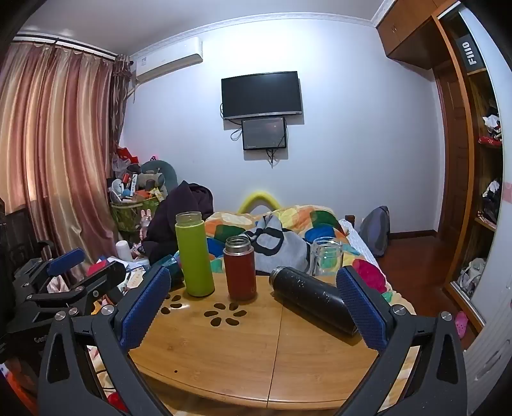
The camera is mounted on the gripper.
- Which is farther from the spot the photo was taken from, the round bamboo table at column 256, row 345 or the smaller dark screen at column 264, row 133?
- the smaller dark screen
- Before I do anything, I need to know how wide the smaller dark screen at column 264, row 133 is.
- 0.39m
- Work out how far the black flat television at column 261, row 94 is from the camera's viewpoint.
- 1.60m
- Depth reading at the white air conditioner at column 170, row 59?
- 1.53m
